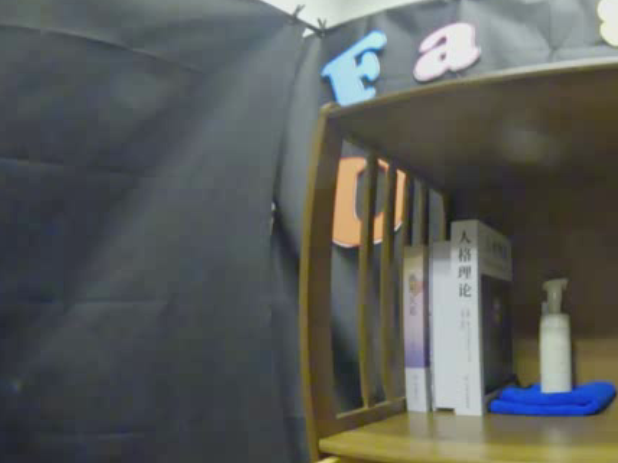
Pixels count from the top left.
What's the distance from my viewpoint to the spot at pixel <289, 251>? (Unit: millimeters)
Approx. 1343 mm
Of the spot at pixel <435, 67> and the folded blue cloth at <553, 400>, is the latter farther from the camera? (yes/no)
No
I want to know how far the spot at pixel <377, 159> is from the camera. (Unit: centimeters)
Approx. 57.1 cm
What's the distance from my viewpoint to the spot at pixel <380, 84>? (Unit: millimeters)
Approx. 1376 mm
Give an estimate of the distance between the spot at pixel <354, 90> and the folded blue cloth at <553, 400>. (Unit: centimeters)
Approx. 124.3 cm
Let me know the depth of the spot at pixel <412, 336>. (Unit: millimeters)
Approx. 559 mm
